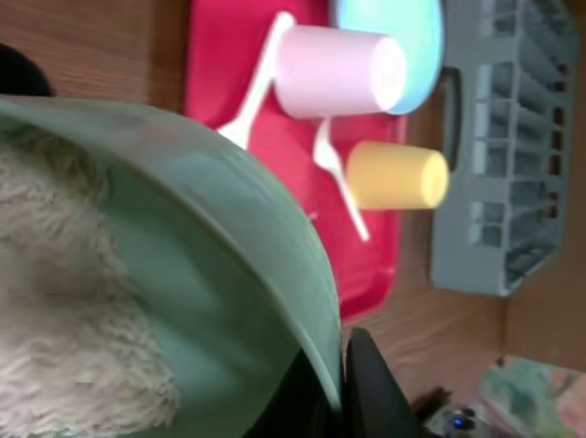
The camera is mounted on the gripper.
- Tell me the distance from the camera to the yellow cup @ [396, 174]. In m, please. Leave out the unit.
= 0.434
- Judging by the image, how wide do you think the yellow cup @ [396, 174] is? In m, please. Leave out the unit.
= 0.062
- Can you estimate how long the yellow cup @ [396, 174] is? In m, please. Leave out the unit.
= 0.100
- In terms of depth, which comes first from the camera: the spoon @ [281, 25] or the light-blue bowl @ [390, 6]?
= spoon
